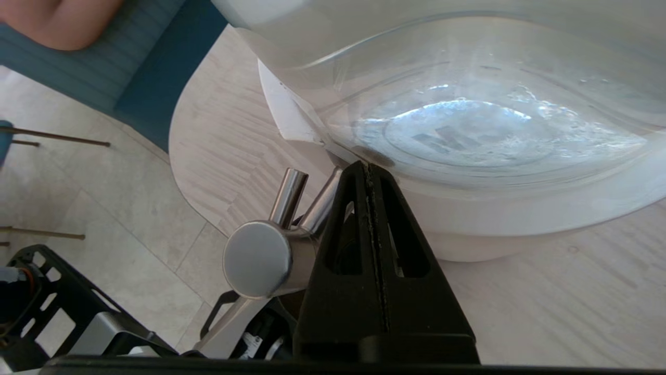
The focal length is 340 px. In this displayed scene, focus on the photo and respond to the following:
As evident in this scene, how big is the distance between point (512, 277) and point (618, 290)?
0.083 metres

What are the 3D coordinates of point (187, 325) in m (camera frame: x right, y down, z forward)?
(-0.538, 0.496, 1.212)

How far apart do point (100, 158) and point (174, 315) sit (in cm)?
87.1

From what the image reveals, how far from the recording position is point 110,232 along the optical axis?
144.3 cm

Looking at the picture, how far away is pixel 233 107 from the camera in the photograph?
45.7 centimetres

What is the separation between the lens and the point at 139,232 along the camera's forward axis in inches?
54.71

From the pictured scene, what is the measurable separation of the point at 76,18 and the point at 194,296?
36.32 inches

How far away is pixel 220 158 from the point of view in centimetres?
44.3

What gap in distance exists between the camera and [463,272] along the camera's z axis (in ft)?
1.066

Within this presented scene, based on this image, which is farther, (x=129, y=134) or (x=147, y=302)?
(x=129, y=134)

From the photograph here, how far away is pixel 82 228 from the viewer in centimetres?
150.5

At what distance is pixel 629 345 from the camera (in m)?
0.276

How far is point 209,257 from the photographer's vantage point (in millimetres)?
1249

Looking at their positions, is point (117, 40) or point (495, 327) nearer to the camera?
point (495, 327)

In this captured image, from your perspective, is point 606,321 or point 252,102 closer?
point 606,321

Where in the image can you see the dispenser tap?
[260,260]

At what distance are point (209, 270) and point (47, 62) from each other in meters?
0.784

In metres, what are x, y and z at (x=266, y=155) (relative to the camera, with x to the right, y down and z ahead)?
(-0.087, -0.043, 0.423)
